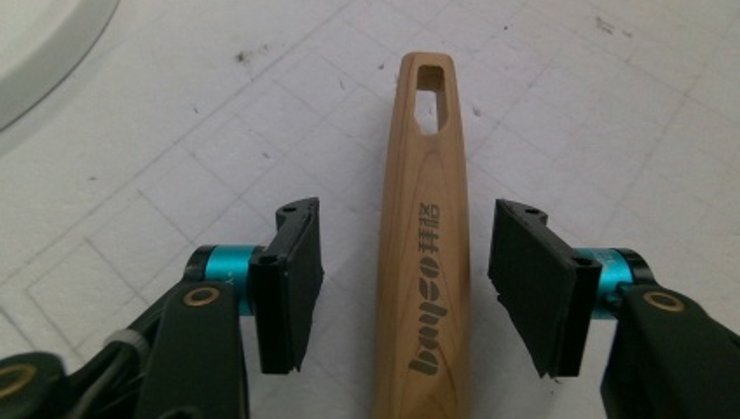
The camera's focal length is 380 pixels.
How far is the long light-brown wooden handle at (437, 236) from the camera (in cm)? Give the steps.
Physical span: about 2.2 cm
Opposite edges: (382, 235), (469, 237)
Apparent span = sqrt((469 - 382)^2 + (237 - 235)^2) = 87 px
Distance from the camera = focal length * physical span / apparent span = 380 * 2.2 / 87 = 9.6 cm
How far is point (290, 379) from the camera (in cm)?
10.1
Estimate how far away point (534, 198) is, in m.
0.124
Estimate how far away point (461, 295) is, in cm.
9.0
